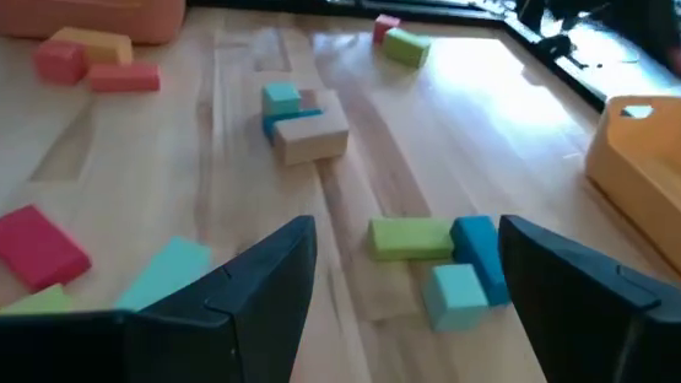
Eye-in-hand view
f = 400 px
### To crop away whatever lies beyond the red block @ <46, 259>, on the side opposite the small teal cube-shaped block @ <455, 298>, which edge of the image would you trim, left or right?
left

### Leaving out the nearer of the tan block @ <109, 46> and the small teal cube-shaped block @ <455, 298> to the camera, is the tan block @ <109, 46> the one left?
yes

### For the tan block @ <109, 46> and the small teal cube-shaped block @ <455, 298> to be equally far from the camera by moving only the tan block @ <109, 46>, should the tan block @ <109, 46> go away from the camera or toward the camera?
toward the camera

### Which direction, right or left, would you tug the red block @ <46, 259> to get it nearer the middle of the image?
right

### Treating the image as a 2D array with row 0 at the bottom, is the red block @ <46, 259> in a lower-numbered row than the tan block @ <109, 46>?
yes

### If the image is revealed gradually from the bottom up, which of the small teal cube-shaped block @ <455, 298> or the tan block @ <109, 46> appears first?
the small teal cube-shaped block

